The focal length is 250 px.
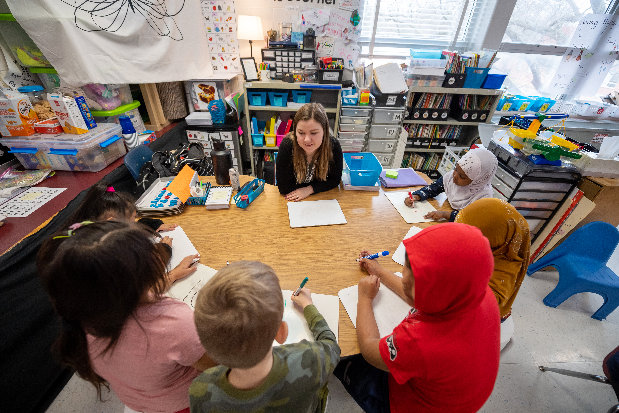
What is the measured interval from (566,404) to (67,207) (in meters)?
2.85

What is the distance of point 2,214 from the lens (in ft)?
3.92

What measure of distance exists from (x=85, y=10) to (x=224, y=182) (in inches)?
53.7

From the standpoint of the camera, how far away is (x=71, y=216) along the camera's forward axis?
92cm

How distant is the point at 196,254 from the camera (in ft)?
3.46

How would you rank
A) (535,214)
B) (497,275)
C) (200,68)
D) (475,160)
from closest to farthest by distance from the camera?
(497,275)
(475,160)
(535,214)
(200,68)

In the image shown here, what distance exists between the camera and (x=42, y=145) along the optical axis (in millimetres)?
1465

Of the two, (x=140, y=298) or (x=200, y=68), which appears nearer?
(x=140, y=298)

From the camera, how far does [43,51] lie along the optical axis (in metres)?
1.46

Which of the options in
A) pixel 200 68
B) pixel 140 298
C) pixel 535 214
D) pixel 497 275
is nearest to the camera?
pixel 140 298

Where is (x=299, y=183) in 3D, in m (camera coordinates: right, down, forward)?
(-0.06, -0.15, 1.56)

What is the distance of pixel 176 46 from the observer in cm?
213

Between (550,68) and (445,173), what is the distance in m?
2.71

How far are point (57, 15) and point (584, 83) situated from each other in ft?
16.6

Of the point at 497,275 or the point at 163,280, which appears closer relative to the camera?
the point at 163,280

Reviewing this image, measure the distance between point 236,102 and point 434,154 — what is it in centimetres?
243

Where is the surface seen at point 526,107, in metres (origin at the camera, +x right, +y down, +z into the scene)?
(2.63, -1.19, 2.98)

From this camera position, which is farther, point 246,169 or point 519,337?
point 246,169

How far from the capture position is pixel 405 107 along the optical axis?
2576 mm

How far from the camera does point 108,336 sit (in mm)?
591

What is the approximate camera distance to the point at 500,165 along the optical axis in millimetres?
1930

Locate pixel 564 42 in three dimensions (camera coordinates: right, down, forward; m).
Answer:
(2.94, -1.89, 2.85)

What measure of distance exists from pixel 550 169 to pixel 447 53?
1542mm
